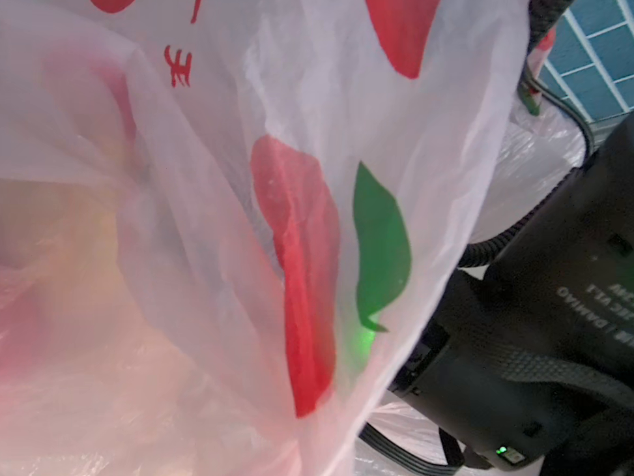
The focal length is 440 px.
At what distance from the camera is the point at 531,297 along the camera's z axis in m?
0.135

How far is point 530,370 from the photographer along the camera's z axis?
0.141 metres

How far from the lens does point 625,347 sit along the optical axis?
132 mm

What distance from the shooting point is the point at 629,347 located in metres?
0.131
